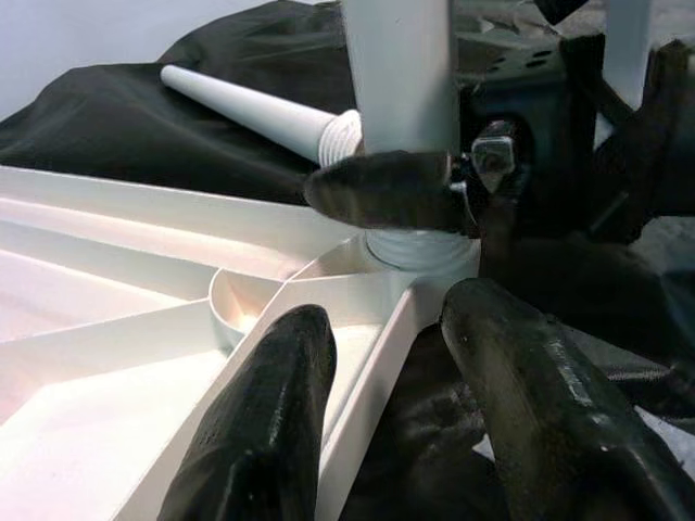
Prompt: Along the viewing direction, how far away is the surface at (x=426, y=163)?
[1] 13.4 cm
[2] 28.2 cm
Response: 1

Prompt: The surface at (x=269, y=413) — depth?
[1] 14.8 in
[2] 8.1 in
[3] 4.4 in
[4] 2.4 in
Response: 4

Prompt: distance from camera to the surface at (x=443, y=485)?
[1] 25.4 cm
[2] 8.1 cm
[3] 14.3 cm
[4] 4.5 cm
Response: 3

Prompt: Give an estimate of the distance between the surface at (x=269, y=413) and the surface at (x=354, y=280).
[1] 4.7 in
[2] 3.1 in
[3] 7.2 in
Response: 1

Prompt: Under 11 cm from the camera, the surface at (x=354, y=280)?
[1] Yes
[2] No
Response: 2

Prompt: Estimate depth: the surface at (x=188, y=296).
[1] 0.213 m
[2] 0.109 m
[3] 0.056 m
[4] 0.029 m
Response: 1

